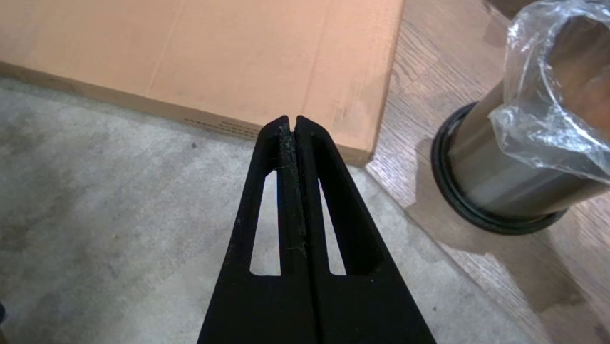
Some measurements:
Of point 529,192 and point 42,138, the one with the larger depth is point 42,138.
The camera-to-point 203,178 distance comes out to 76.6 cm.
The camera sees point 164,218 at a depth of 73.9 cm.
